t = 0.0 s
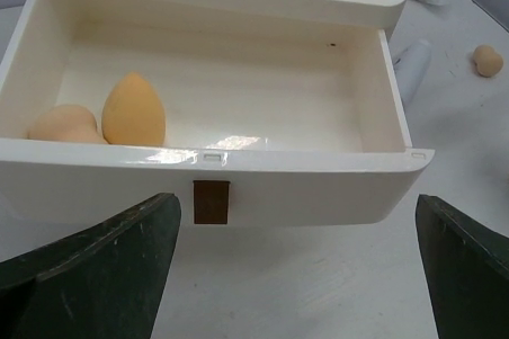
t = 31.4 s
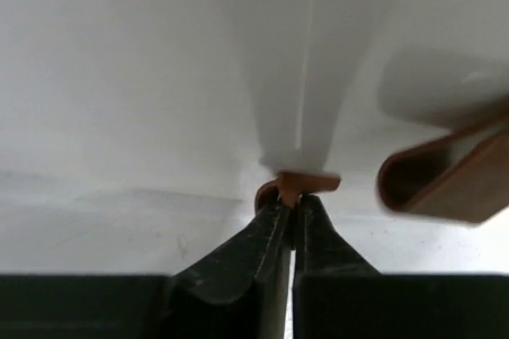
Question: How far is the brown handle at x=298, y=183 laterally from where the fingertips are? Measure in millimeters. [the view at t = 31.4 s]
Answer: 1 millimetre right.

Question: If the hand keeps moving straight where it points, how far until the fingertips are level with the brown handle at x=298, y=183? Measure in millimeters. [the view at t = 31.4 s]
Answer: 6 millimetres.

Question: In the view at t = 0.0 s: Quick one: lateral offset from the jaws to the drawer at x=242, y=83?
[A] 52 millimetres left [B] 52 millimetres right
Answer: A

